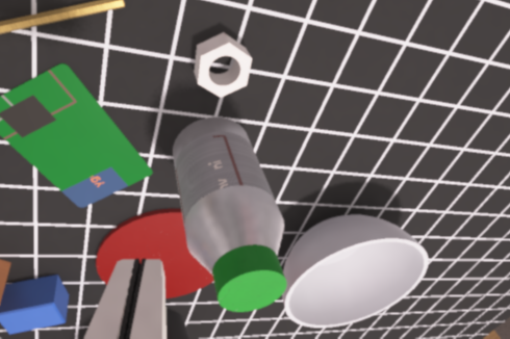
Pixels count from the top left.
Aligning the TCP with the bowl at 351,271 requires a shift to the right.
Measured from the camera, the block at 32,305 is 10.4 inches away.
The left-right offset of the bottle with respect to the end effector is 1.1 inches to the right.
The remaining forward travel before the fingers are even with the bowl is 4.7 inches.
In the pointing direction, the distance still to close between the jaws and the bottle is 1.6 inches.
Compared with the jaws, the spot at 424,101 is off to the right.
